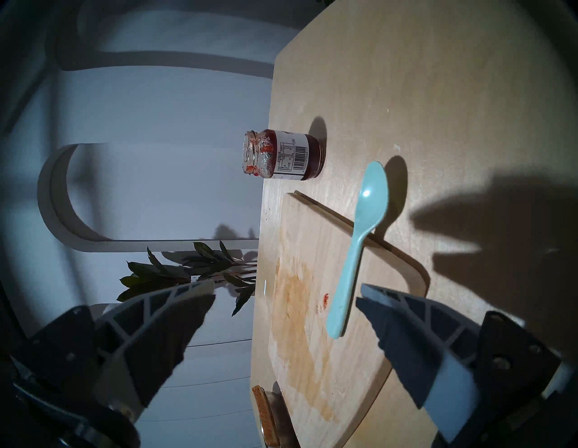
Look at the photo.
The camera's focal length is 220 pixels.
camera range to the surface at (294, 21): 145.3cm
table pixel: (451, 132)
